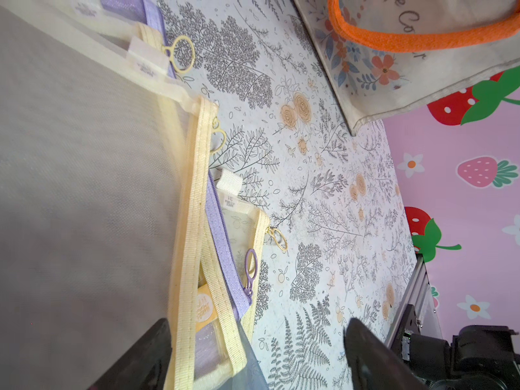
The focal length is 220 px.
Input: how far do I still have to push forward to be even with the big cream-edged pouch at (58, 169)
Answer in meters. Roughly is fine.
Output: 0.05 meters.
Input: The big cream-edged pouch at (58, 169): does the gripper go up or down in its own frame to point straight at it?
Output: Up.
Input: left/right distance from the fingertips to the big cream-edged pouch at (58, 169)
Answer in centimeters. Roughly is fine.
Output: 11 centimeters left.
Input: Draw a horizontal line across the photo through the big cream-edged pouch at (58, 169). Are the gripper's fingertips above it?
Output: No.
